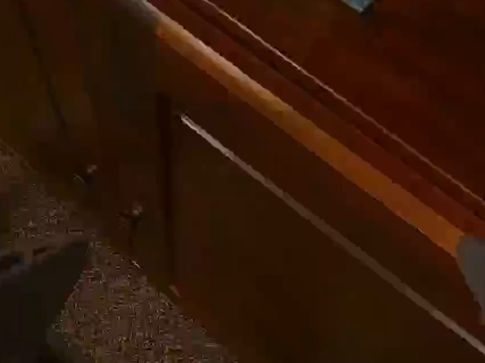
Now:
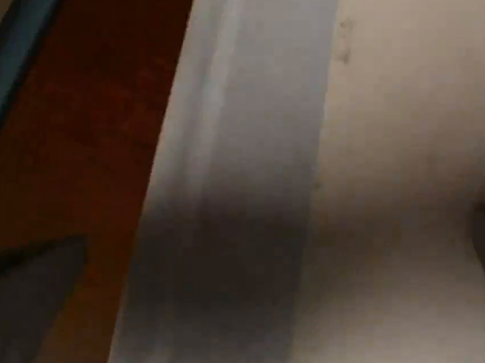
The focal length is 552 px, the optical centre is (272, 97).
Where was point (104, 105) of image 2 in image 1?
out of view
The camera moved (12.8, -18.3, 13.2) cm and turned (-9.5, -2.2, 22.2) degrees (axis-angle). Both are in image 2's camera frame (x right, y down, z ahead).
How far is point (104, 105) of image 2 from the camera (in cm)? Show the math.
Same point in image 1: out of view, so can't triangulate
Estimated depth: about 15.4 cm
